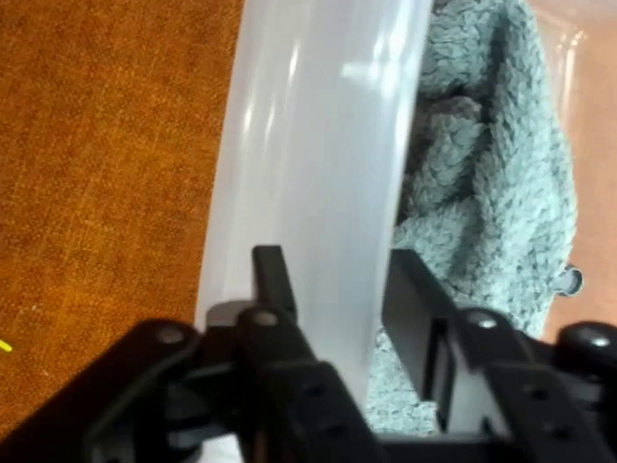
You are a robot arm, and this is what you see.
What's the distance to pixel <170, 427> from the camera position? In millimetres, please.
About 117 millimetres
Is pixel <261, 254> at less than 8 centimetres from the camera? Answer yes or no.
No
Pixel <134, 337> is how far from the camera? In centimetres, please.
About 11.8 centimetres
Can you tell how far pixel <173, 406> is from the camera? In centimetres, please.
About 11.4 centimetres
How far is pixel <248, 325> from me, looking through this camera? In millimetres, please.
About 126 millimetres
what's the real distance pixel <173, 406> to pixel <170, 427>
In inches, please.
About 0.2 inches
